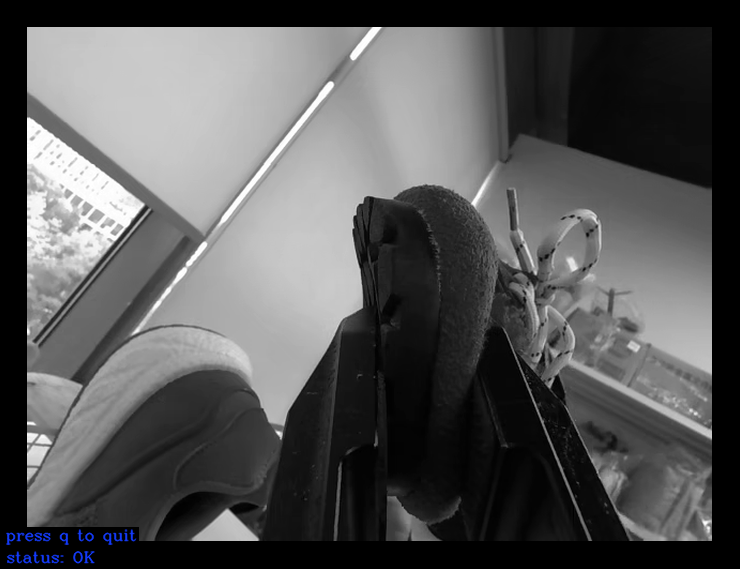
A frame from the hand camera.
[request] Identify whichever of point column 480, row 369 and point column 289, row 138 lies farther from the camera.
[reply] Comparing how far point column 480, row 369 and point column 289, row 138 are from the camera, the farther is point column 289, row 138.
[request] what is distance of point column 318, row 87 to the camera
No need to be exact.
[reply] As far as I can tell, point column 318, row 87 is 47 inches from the camera.
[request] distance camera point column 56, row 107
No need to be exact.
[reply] Measured from the camera, point column 56, row 107 is 28 inches away.
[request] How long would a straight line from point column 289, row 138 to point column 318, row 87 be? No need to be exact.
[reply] Going straight from point column 289, row 138 to point column 318, row 87 covers 7 inches.
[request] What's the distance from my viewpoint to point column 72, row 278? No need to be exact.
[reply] The distance between the lens and point column 72, row 278 is 40 inches.
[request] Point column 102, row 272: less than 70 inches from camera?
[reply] yes
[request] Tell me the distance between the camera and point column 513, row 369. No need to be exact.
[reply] Relative to the camera, point column 513, row 369 sits at a depth of 3 inches.
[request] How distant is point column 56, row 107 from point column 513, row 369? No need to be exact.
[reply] distance from point column 513, row 369 to point column 56, row 107 is roughly 36 inches
